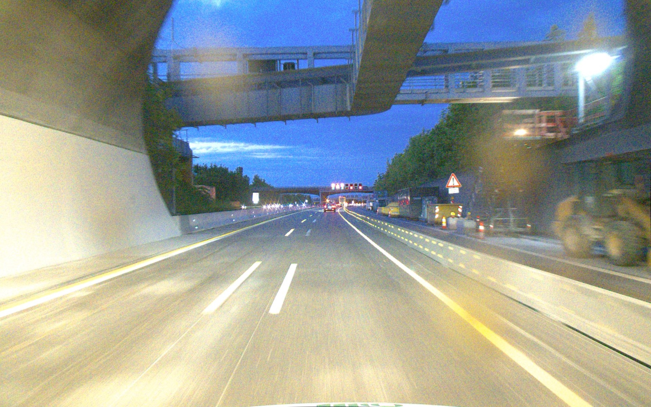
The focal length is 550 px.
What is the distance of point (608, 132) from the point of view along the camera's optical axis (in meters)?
19.3

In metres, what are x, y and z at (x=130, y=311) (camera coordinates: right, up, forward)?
(-2.79, -1.48, 7.63)

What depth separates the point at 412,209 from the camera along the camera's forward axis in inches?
1801

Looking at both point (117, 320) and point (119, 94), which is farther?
point (119, 94)

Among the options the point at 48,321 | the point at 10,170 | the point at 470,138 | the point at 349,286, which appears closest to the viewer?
the point at 48,321

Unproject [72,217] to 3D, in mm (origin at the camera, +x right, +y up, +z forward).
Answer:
(-6514, -428, 13791)

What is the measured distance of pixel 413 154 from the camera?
75.4 metres

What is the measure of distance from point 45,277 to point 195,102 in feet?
50.1

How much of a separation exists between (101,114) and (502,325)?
38.4 ft

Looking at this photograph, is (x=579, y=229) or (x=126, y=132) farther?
(x=126, y=132)

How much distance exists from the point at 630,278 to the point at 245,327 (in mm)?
8259

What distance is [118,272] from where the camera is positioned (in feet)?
38.4

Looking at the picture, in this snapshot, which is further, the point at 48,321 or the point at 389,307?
the point at 389,307

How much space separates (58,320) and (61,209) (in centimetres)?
701

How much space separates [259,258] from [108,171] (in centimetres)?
529

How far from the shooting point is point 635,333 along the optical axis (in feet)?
18.0

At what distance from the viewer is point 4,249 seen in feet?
35.3

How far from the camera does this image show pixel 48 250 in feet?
40.5

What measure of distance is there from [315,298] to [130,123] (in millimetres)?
10300

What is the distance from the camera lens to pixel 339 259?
14761 millimetres

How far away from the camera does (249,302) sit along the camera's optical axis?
8.34m

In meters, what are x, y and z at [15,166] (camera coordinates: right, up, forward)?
(-6.43, 0.67, 11.18)

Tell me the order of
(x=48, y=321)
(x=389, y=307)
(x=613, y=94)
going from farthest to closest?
(x=613, y=94) → (x=389, y=307) → (x=48, y=321)
